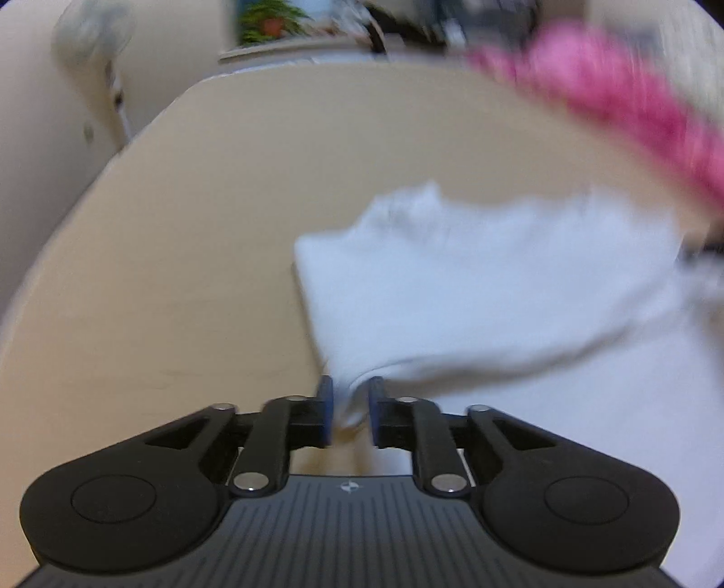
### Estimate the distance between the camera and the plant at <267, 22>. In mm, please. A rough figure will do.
1468

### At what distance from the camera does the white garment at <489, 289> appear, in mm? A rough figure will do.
227

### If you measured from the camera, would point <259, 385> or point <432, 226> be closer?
point <259, 385>

